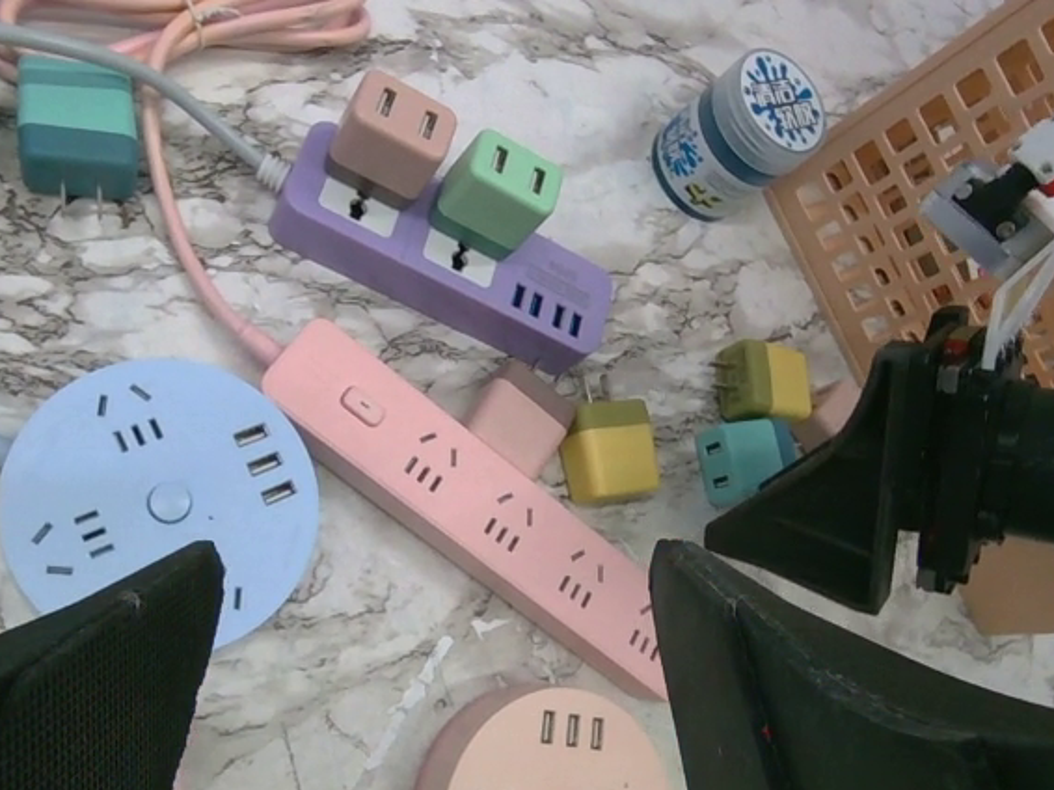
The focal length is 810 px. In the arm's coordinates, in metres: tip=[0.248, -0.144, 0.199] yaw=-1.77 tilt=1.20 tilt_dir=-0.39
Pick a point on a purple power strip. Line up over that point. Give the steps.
Purple power strip: at (524, 302)
Going straight down, the gripper lands at: (259, 622)
Gap right in the image ≈ 0.109 m
Gap up in the image ≈ 0.147 m
Image right, in the arm's axes = (cos(yaw), sin(yaw)) = (cos(-1.77), sin(-1.77)) = (-0.198, -0.980)
Image up, in the arm's axes = (-sin(yaw), cos(yaw)) = (0.980, -0.198)
Move = gap right × image right + gap up × image up = 0.109 × (-0.198, -0.980) + 0.147 × (0.980, -0.198) = (0.122, -0.136) m
Goal = tip + move = (0.248, -0.144) + (0.122, -0.136) = (0.370, -0.280) m
Length of the move = √(0.122² + (-0.136)²) = 0.183 m
Already lined up (within 0.02 m)? 0.183 ≥ 0.02, so no
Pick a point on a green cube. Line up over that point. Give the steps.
Green cube: at (498, 196)
Going straight down, the gripper lands at: (259, 622)
Gap right in the image ≈ 0.076 m
Gap up in the image ≈ 0.169 m
Image right, in the arm's axes = (cos(yaw), sin(yaw)) = (cos(-1.77), sin(-1.77)) = (-0.198, -0.980)
Image up, in the arm's axes = (-sin(yaw), cos(yaw)) = (0.980, -0.198)
Move = gap right × image right + gap up × image up = 0.076 × (-0.198, -0.980) + 0.169 × (0.980, -0.198) = (0.151, -0.108) m
Goal = tip + move = (0.248, -0.144) + (0.151, -0.108) = (0.399, -0.252) m
Length of the move = √(0.151² + (-0.108)²) = 0.186 m
Already lined up (within 0.02 m)? 0.186 ≥ 0.02, so no
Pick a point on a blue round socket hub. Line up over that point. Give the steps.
Blue round socket hub: at (157, 461)
Going straight down, the gripper lands at: (259, 622)
Gap right in the image ≈ -0.040 m
Gap up in the image ≈ 0.054 m
Image right, in the arm's axes = (cos(yaw), sin(yaw)) = (cos(-1.77), sin(-1.77)) = (-0.198, -0.980)
Image up, in the arm's axes = (-sin(yaw), cos(yaw)) = (0.980, -0.198)
Move = gap right × image right + gap up × image up = -0.040 × (-0.198, -0.980) + 0.054 × (0.980, -0.198) = (0.061, 0.029) m
Goal = tip + move = (0.248, -0.144) + (0.061, 0.029) = (0.309, -0.115) m
Length of the move = √(0.061² + 0.029²) = 0.068 m
Already lined up (within 0.02 m)? 0.068 ≥ 0.02, so no
